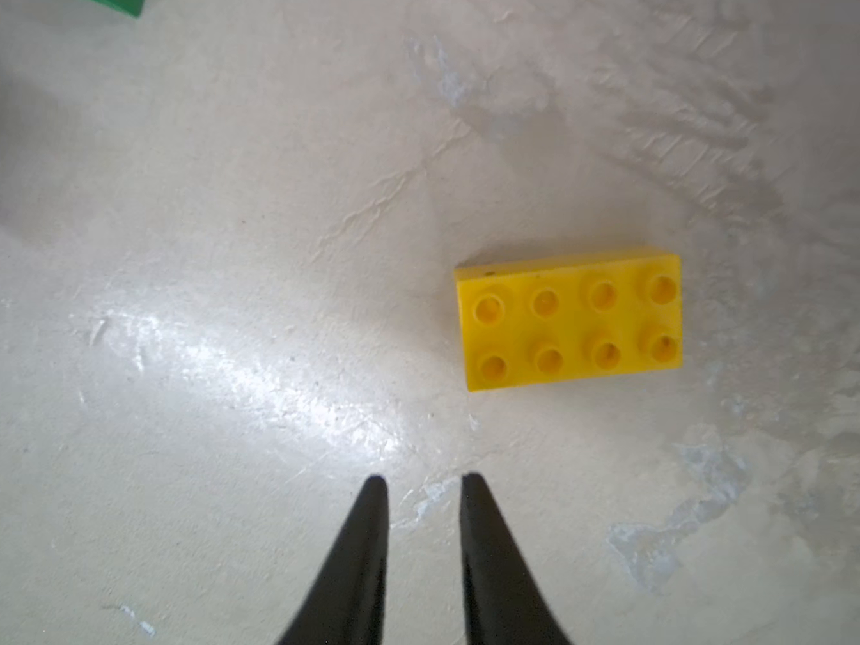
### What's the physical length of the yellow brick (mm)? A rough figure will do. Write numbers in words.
Sixty-three millimetres

